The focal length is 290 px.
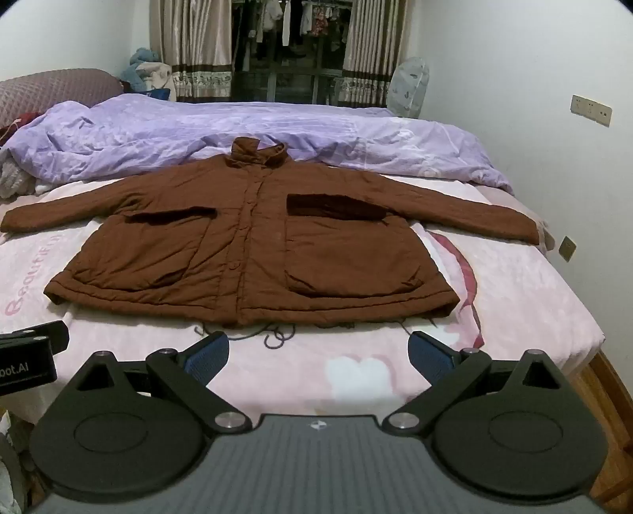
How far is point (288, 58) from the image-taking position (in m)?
2.890

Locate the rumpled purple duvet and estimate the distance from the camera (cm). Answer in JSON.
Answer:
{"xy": [158, 130], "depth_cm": 86.5}

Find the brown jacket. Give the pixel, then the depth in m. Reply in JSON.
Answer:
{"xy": [253, 244], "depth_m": 0.423}

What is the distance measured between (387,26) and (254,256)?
2.853m

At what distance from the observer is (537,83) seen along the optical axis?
100.2 cm

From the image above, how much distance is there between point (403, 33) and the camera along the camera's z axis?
209.4 cm

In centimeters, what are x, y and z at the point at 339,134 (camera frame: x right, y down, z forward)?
(6.9, -42.8, 90.3)

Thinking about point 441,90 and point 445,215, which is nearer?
point 445,215

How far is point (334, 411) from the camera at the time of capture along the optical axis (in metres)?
0.256

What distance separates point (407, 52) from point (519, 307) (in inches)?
112.50

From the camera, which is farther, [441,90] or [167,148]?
[441,90]

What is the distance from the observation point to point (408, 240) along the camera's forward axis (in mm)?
474

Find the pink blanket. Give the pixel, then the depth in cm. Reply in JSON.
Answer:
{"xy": [514, 300], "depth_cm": 39.8}

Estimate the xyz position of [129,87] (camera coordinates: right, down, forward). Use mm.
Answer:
(-1669, -1563, 1854)

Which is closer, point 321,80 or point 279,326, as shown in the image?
point 279,326

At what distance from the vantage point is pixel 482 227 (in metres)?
0.549

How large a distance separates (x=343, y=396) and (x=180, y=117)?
1.124 metres

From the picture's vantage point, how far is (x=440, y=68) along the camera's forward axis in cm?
187.5

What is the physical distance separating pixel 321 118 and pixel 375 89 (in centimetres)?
191.2

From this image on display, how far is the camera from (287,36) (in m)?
2.448
